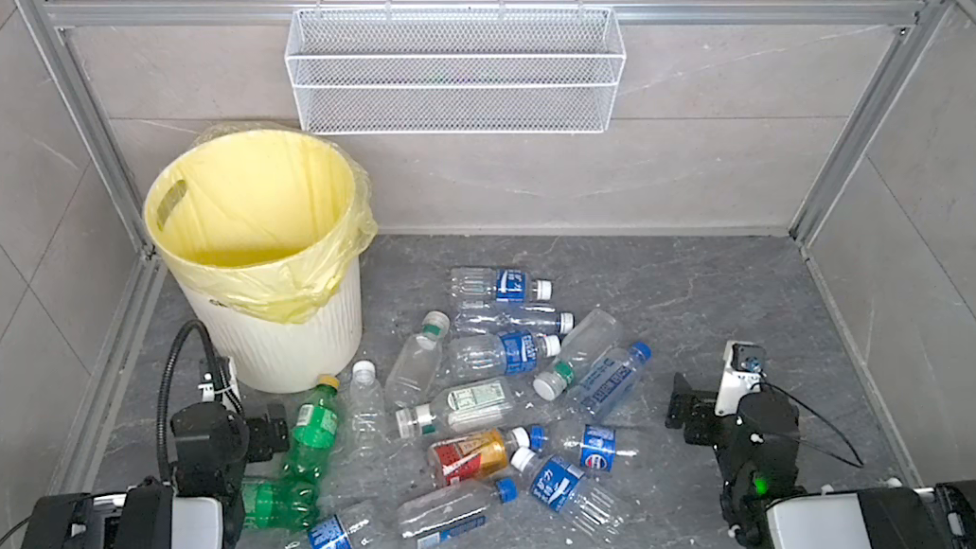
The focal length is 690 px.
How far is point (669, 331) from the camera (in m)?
1.097
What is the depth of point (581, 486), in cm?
87.0
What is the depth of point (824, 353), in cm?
107.7
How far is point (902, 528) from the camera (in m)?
0.486
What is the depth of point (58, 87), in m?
0.999
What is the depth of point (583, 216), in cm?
123.6
